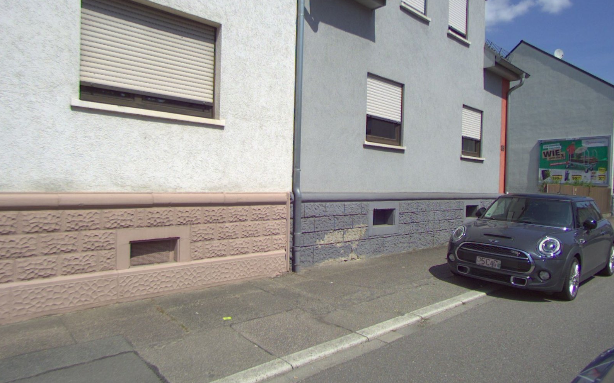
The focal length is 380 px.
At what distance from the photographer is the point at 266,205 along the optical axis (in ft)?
19.0

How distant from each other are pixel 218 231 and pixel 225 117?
1535 mm

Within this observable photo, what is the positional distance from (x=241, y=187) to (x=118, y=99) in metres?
1.96

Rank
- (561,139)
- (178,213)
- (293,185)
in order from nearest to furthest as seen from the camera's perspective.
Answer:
1. (178,213)
2. (293,185)
3. (561,139)

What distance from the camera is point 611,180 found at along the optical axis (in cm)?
2346

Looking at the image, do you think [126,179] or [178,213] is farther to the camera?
[178,213]

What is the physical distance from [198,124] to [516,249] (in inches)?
186

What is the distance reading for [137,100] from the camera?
4590mm

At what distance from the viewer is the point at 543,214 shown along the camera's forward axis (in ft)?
24.9

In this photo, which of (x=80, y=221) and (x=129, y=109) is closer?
(x=80, y=221)

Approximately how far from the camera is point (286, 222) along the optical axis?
6067 mm

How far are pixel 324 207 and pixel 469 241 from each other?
230cm

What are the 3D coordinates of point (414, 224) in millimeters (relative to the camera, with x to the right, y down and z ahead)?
(2358, 693, 8659)

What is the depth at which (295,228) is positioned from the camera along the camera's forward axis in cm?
620

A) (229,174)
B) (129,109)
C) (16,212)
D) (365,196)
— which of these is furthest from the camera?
(365,196)

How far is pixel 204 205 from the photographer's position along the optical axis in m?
5.09

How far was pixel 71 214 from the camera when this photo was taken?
13.1ft

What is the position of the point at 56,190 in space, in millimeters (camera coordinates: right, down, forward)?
(-2659, -3, 3907)

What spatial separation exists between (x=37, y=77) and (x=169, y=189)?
182 centimetres

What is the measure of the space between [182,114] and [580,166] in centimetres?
2690

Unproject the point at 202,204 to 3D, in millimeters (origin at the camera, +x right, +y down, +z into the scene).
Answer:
(-1412, 167, 5082)

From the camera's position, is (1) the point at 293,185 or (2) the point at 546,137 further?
(2) the point at 546,137

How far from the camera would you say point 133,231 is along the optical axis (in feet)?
14.6
